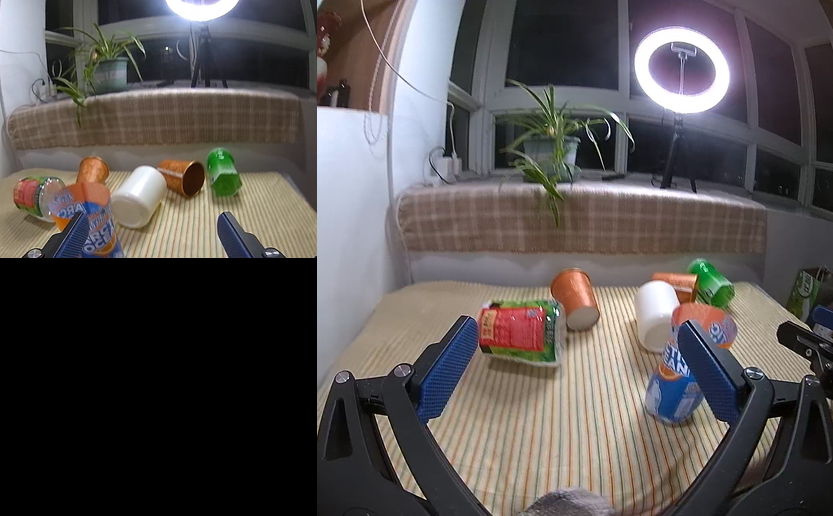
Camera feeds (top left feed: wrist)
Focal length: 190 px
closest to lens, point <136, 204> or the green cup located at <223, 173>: point <136, 204>
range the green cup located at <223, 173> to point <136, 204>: 17.2 centimetres
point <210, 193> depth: 36.5 centimetres
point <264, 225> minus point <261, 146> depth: -20.4 centimetres
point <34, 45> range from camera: 67.2 centimetres
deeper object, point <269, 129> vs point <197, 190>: point <269, 129>
